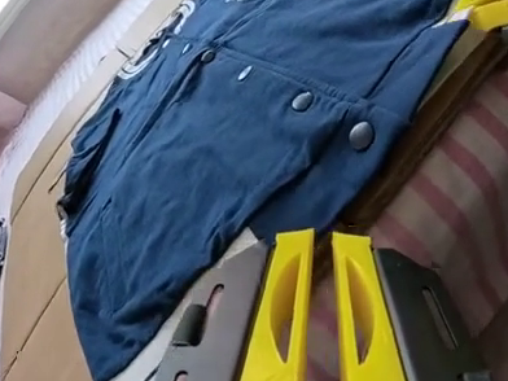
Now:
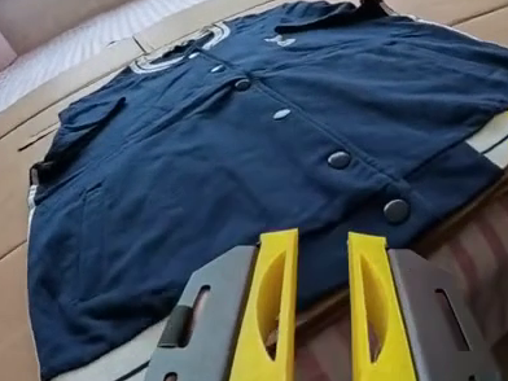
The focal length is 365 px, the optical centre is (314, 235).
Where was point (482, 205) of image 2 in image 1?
[465, 95]
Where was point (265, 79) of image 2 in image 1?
[227, 43]
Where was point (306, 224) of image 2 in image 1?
[278, 180]
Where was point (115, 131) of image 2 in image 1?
[117, 143]
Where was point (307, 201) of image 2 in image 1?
[277, 155]
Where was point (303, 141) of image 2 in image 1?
[268, 94]
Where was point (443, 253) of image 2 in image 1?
[437, 159]
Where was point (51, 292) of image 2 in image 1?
[92, 311]
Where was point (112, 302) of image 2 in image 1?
[134, 307]
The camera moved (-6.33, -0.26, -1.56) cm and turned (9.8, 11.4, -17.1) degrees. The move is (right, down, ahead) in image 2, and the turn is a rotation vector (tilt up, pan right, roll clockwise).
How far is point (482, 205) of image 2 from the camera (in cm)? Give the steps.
Same point in image 1: (465, 95)
Lens distortion: too large to triangulate
Estimated depth ≈ 29.7 cm
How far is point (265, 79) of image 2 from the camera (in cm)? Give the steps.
Same point in image 1: (227, 43)
Lens distortion: too large to triangulate
Estimated depth ≈ 44.8 cm
